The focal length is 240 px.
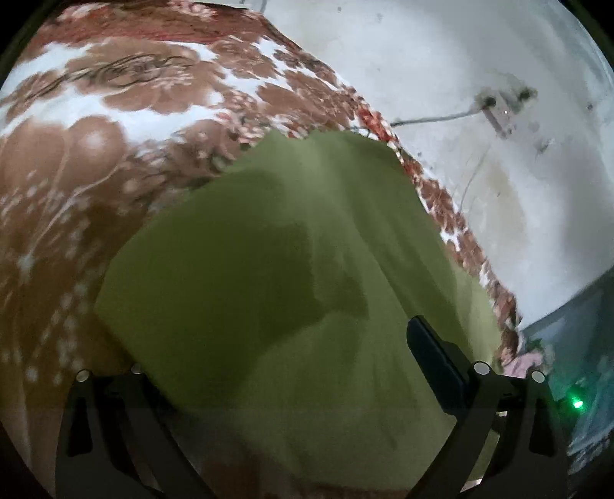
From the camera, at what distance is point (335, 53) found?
559 mm

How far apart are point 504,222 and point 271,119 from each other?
94.9 centimetres

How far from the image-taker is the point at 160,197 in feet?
0.383

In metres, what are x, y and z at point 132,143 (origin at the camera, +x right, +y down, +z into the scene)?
(-0.118, -0.073, 0.111)

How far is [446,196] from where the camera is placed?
2.399 ft

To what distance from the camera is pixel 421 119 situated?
62.6 cm

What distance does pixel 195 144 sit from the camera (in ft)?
0.500

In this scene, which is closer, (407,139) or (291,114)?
(291,114)

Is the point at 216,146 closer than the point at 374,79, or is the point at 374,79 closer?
the point at 216,146

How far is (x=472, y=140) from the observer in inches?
23.66

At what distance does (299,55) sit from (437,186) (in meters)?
0.634

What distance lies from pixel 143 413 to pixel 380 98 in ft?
2.800

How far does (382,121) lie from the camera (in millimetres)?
648

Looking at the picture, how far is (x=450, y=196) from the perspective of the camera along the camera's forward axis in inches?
29.25

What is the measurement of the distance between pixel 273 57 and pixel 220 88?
0.342m

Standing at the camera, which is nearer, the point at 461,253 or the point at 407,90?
the point at 407,90

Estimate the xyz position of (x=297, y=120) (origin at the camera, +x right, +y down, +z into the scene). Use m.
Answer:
(-0.019, -0.198, 0.311)
